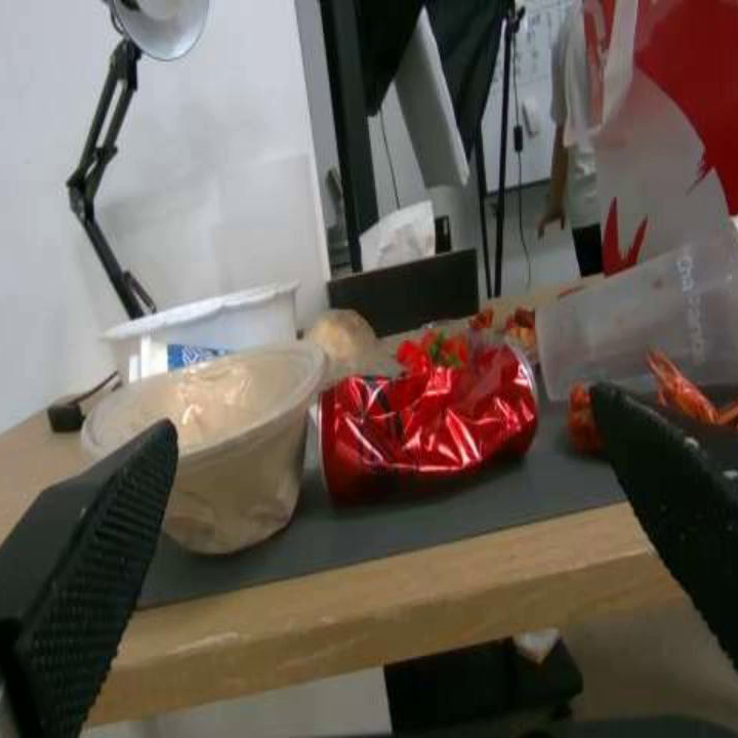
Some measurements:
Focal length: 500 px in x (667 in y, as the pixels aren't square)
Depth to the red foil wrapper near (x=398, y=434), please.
309 millimetres.

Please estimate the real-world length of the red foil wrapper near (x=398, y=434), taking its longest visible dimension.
128 millimetres.

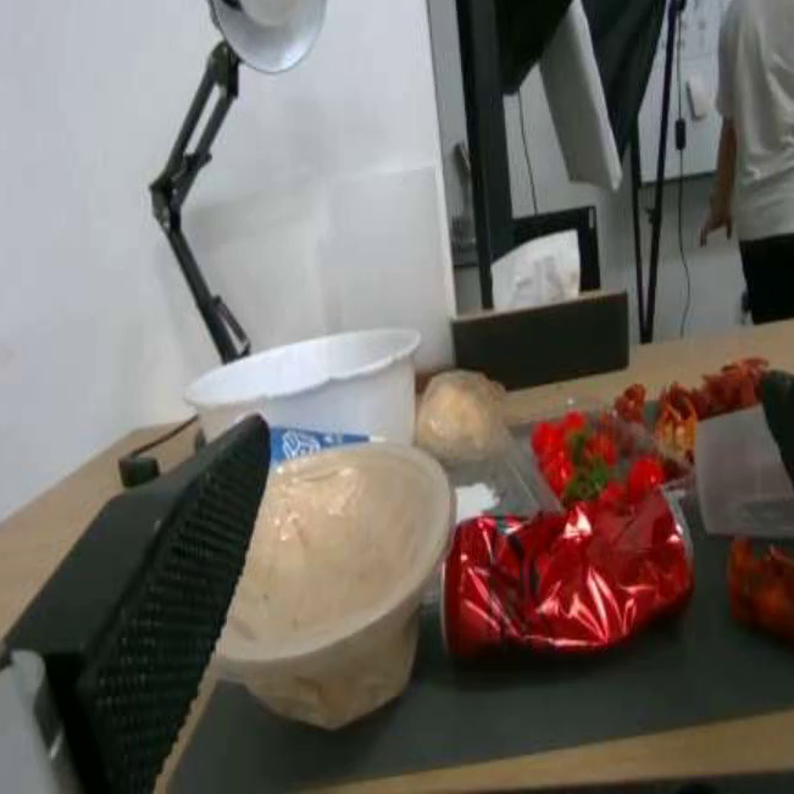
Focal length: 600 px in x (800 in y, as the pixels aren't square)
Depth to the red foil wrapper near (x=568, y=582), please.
318 millimetres.

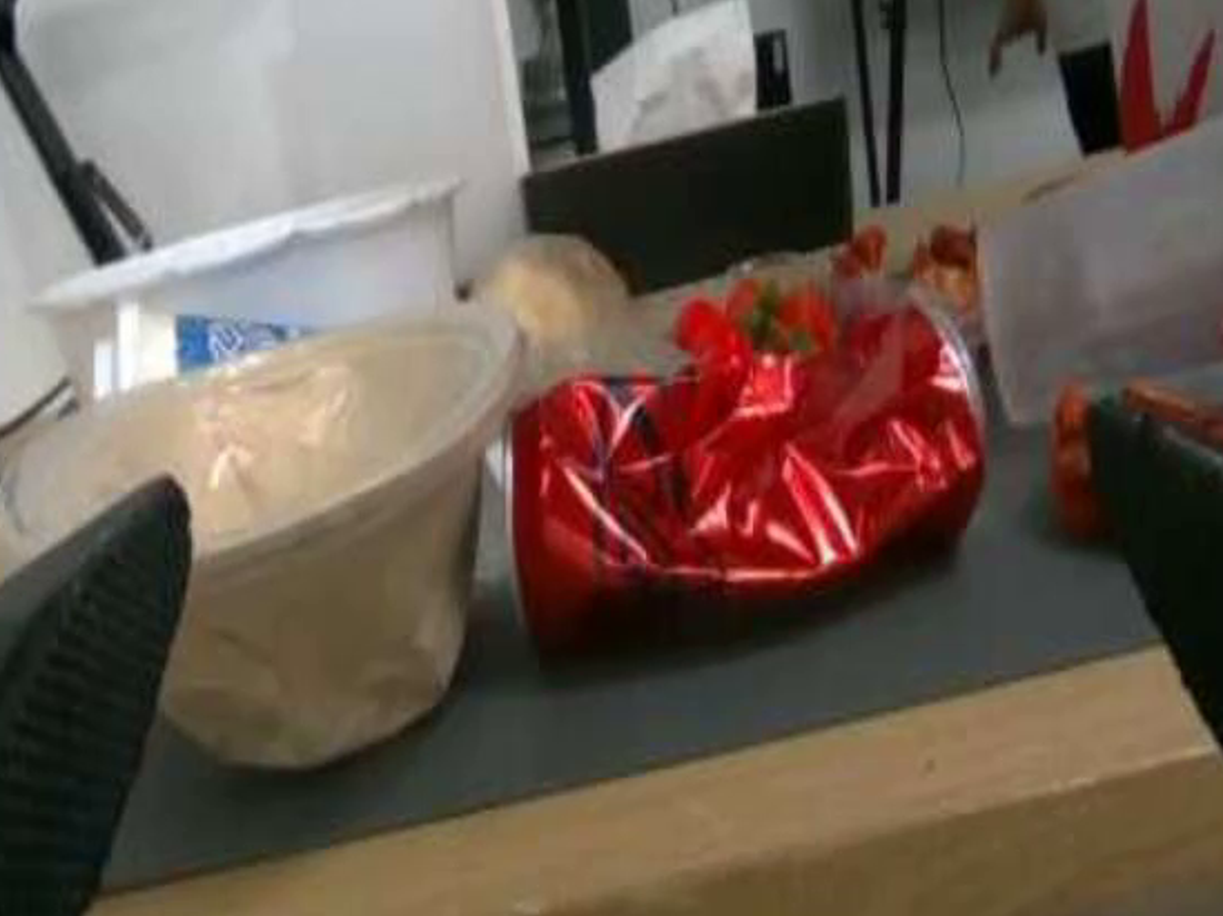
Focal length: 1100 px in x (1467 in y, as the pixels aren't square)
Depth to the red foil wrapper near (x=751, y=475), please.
305 millimetres.

